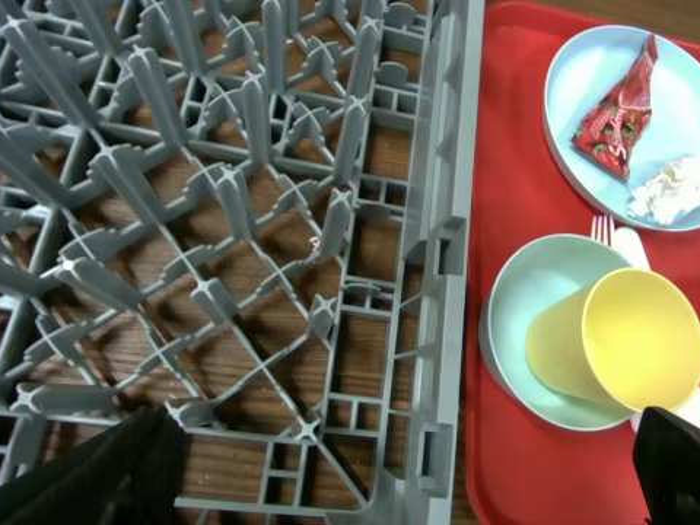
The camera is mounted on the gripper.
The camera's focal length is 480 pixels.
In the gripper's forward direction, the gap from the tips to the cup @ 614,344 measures 17.0 centimetres.
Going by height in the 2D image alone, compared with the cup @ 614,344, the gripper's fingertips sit lower.
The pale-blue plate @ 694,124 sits 43.5 centimetres from the gripper's fingertips.
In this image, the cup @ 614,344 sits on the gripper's right.
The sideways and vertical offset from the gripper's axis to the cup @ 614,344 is 12.7 centimetres to the right and 10.1 centimetres down.
